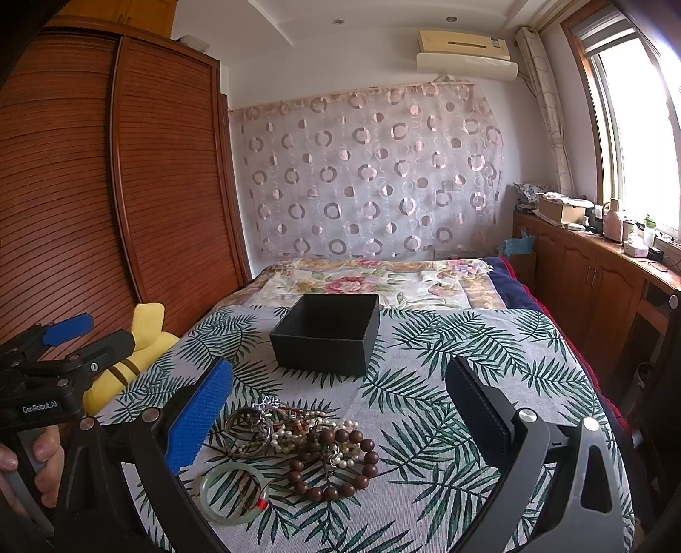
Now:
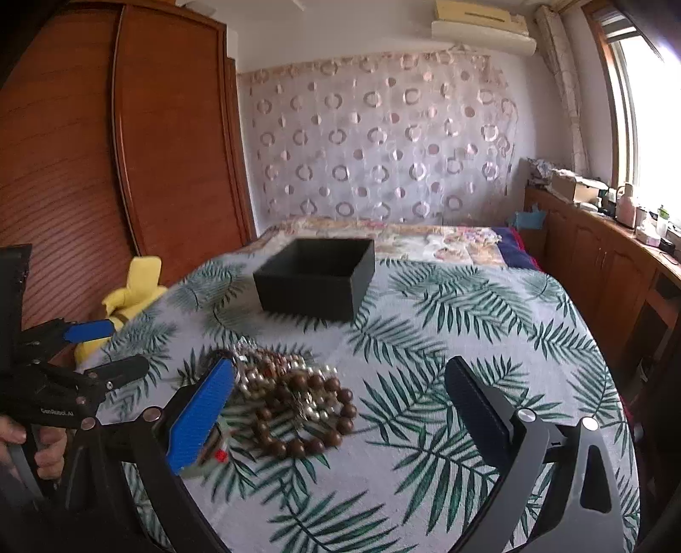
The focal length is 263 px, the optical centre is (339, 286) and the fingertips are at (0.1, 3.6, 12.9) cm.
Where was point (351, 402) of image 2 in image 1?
[373, 450]
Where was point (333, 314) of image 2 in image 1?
[347, 370]
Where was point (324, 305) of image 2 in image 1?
[338, 363]
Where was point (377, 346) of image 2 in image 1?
[389, 397]
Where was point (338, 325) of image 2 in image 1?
[352, 380]
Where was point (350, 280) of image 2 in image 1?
[363, 341]
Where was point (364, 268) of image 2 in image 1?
[372, 326]
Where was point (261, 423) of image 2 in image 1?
[295, 474]
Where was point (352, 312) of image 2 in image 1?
[364, 368]
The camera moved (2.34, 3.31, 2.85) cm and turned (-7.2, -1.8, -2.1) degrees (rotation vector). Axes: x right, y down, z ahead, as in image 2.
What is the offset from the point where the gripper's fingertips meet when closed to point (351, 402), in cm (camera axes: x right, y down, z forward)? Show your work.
Match in image 1: (373, 450)
Lens distortion: too large to triangulate
Depth by eye ≈ 20.7 cm
Right of the camera ≈ 1.0 cm
Down from the camera ≈ 9.7 cm
From the fingertips = (right, down, depth) - fingertips = (1.0, 9.7, 20.7) - (0.1, 3.6, 12.9) = (0.9, 6.1, 7.8) cm
Between the fingers? no
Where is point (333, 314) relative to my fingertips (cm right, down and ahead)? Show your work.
Match in image 1: (347, 370)
Lens distortion: too large to triangulate
Depth by eye ≈ 30.3 cm
Right of the camera ≈ -0.8 cm
Down from the camera ≈ 3.1 cm
From the fingertips = (right, down, depth) - fingertips = (-0.8, 3.1, 30.3) - (0.1, 3.6, 12.9) = (-0.9, -0.5, 17.4) cm
Between the fingers? no
